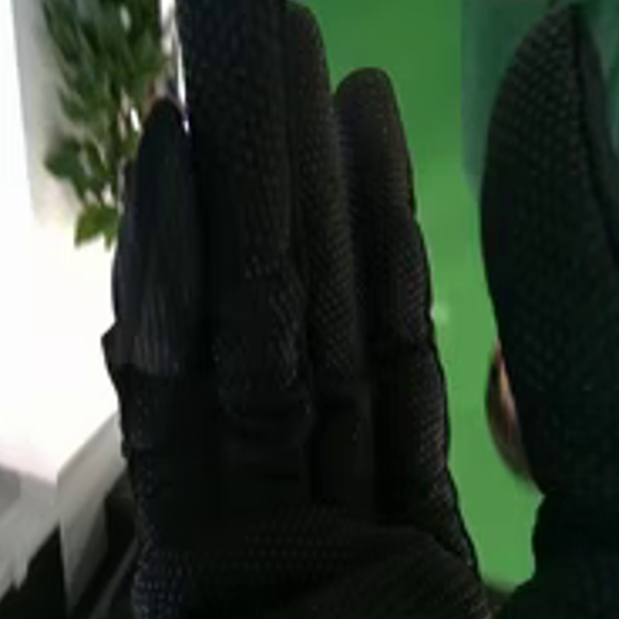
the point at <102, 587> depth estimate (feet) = 8.9
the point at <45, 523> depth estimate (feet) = 8.3
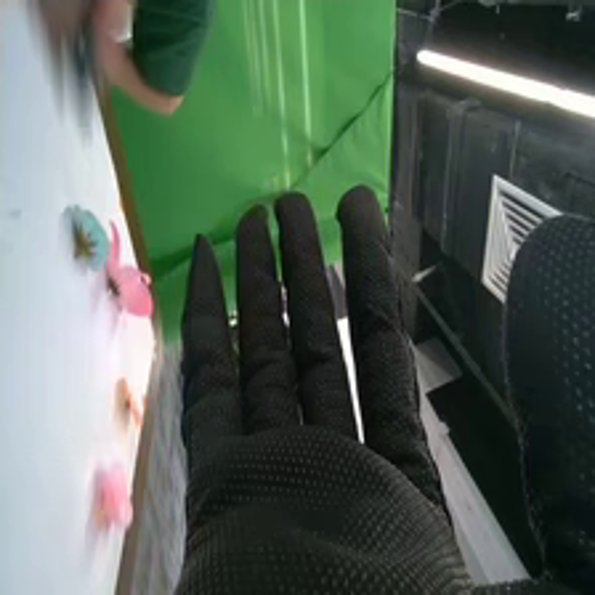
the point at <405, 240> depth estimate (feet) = 10.9
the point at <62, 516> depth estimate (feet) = 0.8
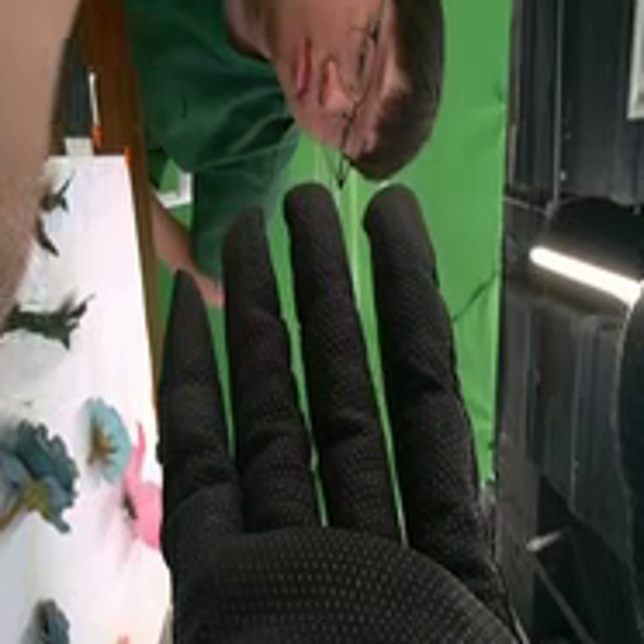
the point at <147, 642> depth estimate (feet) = 1.3
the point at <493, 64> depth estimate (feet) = 5.1
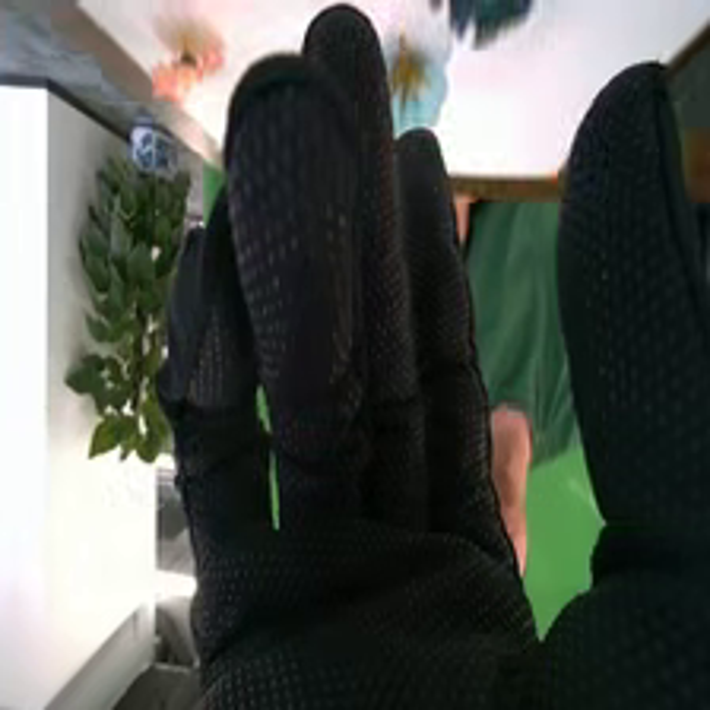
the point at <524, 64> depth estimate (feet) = 0.6
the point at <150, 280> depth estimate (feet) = 9.5
